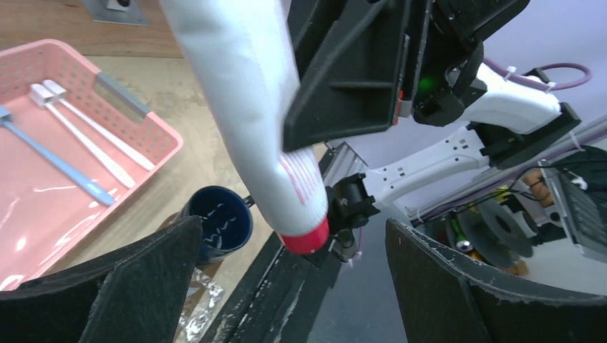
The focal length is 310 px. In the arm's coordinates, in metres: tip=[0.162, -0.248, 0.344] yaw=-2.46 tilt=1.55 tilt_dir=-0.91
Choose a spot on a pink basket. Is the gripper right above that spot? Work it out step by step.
Pink basket: pixel (51, 214)
Where the gripper would land: (292, 223)
Offset right in the image ≈ -0.130 m
Offset up in the image ≈ 0.122 m
Image right, in the arm's axes = (cos(yaw), sin(yaw)) = (cos(-2.46), sin(-2.46)) = (-0.777, -0.630)
Image up, in the arm's axes = (-sin(yaw), cos(yaw)) = (0.630, -0.777)
Move = offset right × image right + offset up × image up = -0.130 × (-0.777, -0.630) + 0.122 × (0.630, -0.777) = (0.178, -0.013) m
Goal = tip + move = (0.162, -0.248) + (0.178, -0.013) = (0.340, -0.261) m
Distance to move = √(0.178² + (-0.013)²) = 0.178 m
Lined up (within 0.02 m)? 0.178 ≥ 0.02, so no
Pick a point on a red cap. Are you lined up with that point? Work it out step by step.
Red cap: pixel (304, 244)
Where the gripper would land: (292, 223)
Offset right in the image ≈ 0.007 m
Offset up in the image ≈ -0.009 m
Image right, in the arm's axes = (cos(yaw), sin(yaw)) = (cos(-2.46), sin(-2.46)) = (-0.777, -0.630)
Image up, in the arm's axes = (-sin(yaw), cos(yaw)) = (0.630, -0.777)
Move = offset right × image right + offset up × image up = 0.007 × (-0.777, -0.630) + (-0.009) × (0.630, -0.777) = (-0.011, 0.003) m
Goal = tip + move = (0.162, -0.248) + (-0.011, 0.003) = (0.151, -0.245) m
Distance to move = √((-0.011)² + 0.003²) = 0.011 m
Lined up (within 0.02 m)? 0.011 < 0.02, so yes
